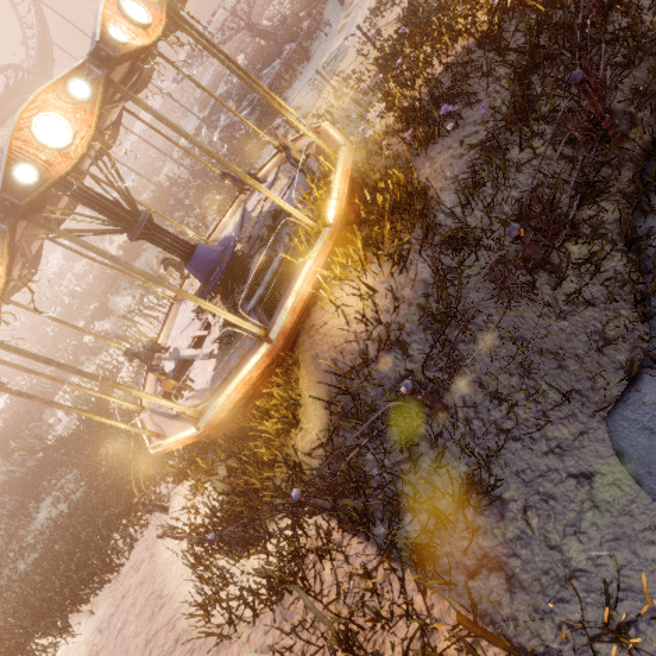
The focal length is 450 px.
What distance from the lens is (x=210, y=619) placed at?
249 inches

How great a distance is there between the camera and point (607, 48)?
5.61 meters

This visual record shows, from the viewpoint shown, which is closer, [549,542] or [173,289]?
[549,542]

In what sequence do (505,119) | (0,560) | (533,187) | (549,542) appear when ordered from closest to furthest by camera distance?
(549,542), (533,187), (505,119), (0,560)

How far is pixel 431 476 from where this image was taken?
4916 millimetres

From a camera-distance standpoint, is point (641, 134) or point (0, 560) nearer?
point (641, 134)

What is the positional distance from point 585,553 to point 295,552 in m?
3.47

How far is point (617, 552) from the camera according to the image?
3.52 meters

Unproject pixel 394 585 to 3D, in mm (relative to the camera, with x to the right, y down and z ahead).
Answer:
(716, 2708, 4632)

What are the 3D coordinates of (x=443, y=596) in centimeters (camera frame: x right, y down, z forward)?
(110, 253, 409)

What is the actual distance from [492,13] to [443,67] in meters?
1.31

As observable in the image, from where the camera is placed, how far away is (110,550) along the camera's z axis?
391 inches

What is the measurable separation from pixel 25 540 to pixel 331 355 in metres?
14.6

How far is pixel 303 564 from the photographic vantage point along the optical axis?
208 inches

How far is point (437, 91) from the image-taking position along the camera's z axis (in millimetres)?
8380

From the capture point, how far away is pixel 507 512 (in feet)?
14.0

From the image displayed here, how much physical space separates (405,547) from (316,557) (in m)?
1.65

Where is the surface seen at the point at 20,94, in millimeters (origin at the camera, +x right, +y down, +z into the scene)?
(-13826, -10625, 21933)

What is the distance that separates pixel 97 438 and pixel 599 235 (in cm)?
1627

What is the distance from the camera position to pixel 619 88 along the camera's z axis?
5.42 metres

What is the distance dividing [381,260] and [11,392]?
6.51 metres

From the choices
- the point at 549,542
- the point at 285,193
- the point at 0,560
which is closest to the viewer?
the point at 549,542

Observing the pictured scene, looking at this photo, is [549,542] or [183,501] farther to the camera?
[183,501]
